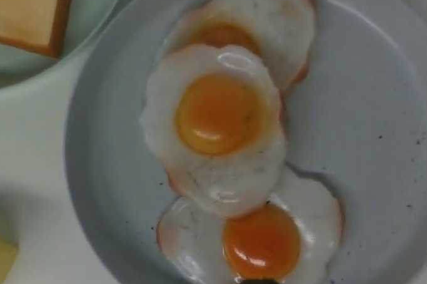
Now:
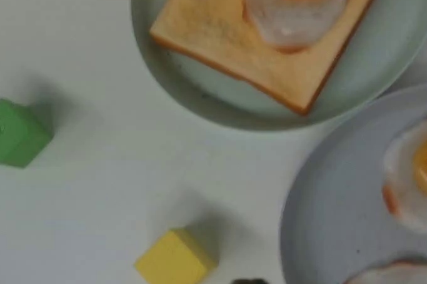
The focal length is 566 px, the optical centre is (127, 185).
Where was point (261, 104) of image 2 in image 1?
[14, 58]
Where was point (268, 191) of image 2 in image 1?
[51, 152]
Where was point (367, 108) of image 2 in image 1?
[114, 25]
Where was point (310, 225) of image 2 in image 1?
[102, 173]
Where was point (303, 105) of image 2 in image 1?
[46, 43]
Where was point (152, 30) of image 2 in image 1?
out of view
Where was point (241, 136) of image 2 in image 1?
[5, 100]
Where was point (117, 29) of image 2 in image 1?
out of view
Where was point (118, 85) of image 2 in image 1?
out of view
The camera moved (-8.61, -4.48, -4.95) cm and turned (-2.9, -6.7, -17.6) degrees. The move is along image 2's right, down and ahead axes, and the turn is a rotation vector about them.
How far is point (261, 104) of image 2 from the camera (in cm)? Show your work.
Match in image 1: (14, 58)
Lens distortion: small
Without the rotation = (14, 58) rotated by (2.9, 6.7, 17.6) degrees = (127, 11)
Parallax in x = 127 − 261 = -134 px
Pixels from centre = 127 − 127 = 0 px
Depth = (focal length × move right − pixels from centre × move ahead) / parallax = (566 × (-8.61) − 0 × (-4.95)) / (-134) = (-4873.26 − 0) / (-134) = -4873.26 / (-134) = 36.4 cm
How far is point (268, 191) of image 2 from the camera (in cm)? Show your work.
Match in image 1: (51, 152)
Lens distortion: small
Without the rotation = (51, 152) rotated by (2.9, 6.7, 17.6) degrees = (134, 113)
Parallax in x = 134 − 268 = -134 px
Pixels from centre = 134 − 127 = 7 px
Depth = (focal length × move right − pixels from centre × move ahead) / parallax = (566 × (-8.61) − 7 × (-4.95)) / (-134) = (-4873.26 − (-34.65)) / (-134) = -4838.61 / (-134) = 36.1 cm
